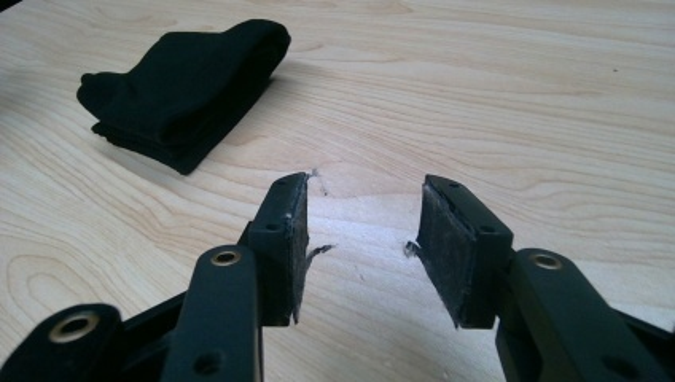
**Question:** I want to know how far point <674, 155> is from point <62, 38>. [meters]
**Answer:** Looks like 0.496 m.

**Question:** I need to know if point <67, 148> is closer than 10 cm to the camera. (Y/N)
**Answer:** N

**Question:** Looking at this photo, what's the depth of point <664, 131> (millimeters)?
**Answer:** About 163 mm.

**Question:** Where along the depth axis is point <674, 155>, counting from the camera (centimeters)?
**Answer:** 15.5 cm from the camera.

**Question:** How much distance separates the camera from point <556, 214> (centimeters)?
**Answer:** Estimated at 14.7 cm.

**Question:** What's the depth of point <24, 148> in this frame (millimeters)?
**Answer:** About 246 mm.

